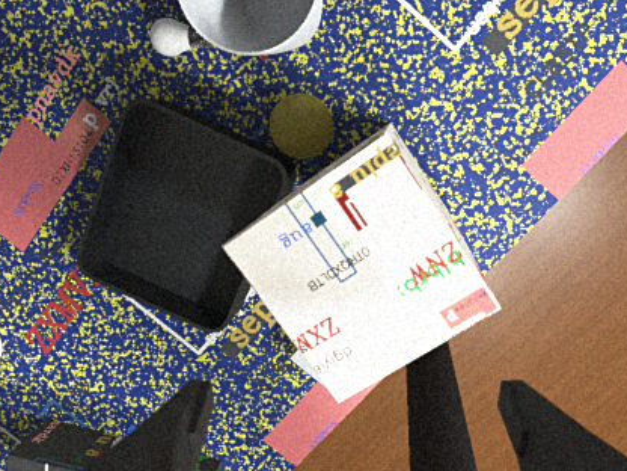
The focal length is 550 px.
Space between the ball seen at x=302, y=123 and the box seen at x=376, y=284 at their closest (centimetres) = 1.1
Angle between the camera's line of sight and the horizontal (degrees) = 75
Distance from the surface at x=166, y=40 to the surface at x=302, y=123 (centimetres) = 10.8
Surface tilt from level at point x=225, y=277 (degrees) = 0
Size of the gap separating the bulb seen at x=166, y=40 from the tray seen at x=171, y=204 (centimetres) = 3.0
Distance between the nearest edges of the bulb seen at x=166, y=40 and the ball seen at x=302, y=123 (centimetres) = 6.0
